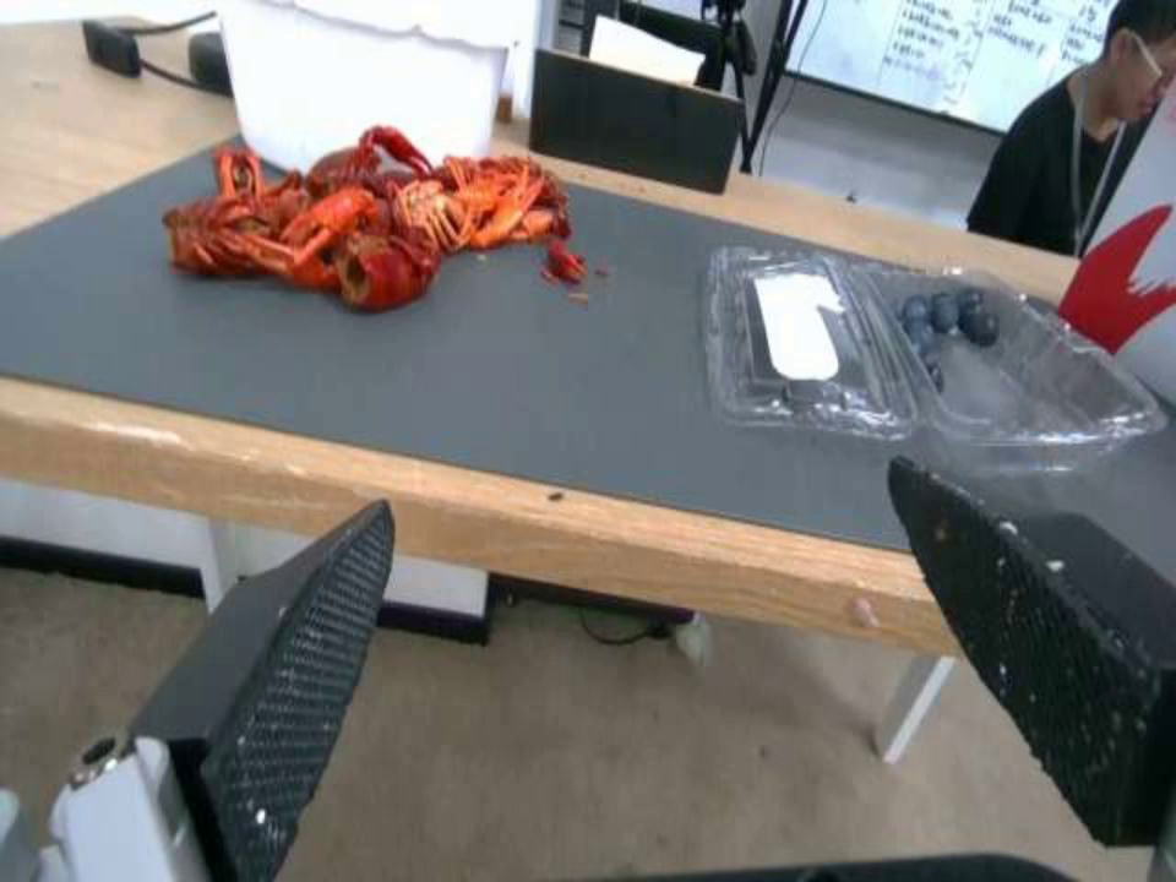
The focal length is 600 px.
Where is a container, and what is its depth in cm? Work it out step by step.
Position in the image: (320, 69)
Endpoints: (233, 85), (499, 85)
Size in pixels = 499 − 233 = 266 px
Physical size ≈ 18.5 cm
Distance = focal length × physical size / size in pixels = 600 × 18.5 / 266 = 41.7 cm
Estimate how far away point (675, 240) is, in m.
0.503
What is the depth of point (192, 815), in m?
0.067
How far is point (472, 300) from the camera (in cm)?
33.6
